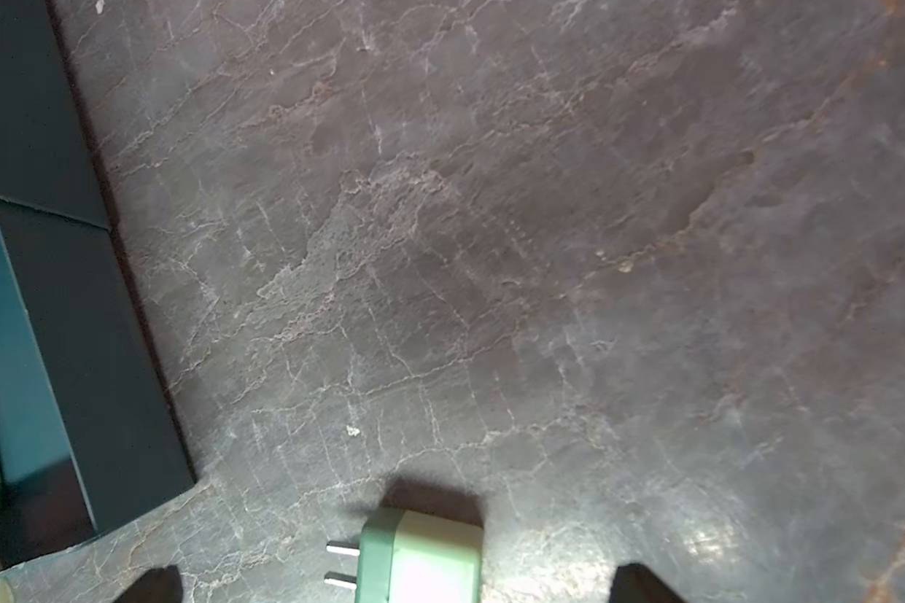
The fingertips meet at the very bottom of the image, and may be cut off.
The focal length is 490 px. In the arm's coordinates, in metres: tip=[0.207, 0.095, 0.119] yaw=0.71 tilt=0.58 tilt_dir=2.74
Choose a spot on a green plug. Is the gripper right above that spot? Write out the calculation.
Green plug: at (418, 553)
Where the gripper would land: (466, 466)
Gap right in the image ≈ -0.014 m
Gap up in the image ≈ -0.025 m
Image right, in the arm's axes = (cos(yaw), sin(yaw)) = (cos(0.71), sin(0.71)) = (0.758, 0.652)
Image up, in the arm's axes = (-sin(yaw), cos(yaw)) = (-0.652, 0.758)
Move = gap right × image right + gap up × image up = -0.014 × (0.758, 0.652) + (-0.025) × (-0.652, 0.758) = (0.006, -0.028) m
Target = tip + move = (0.207, 0.095) + (0.006, -0.028) = (0.213, 0.067) m
Length of the move = √(0.006² + (-0.028)²) = 0.029 m
Lined up (within 0.02 m)? 0.029 ≥ 0.02, so no
